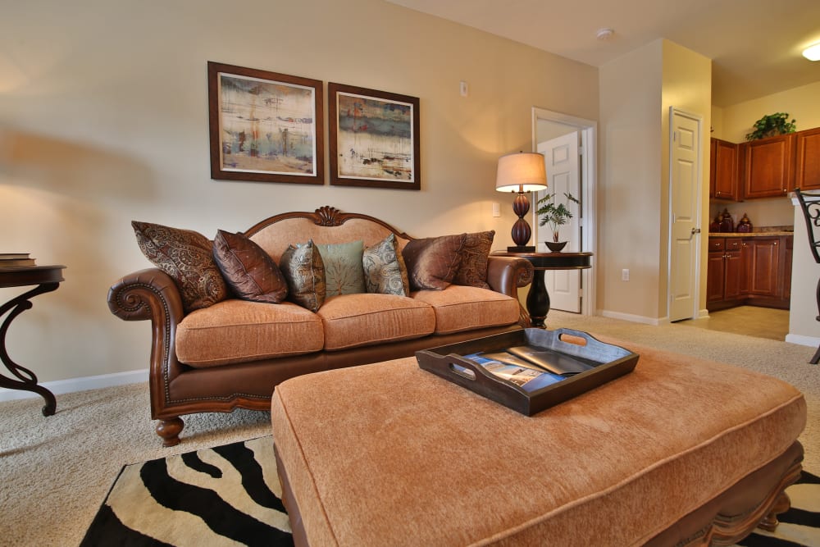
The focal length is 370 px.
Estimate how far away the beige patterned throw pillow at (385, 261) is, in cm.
216.8
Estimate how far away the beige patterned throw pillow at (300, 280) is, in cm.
186.2
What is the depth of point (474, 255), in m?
2.359
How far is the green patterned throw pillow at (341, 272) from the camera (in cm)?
216.3
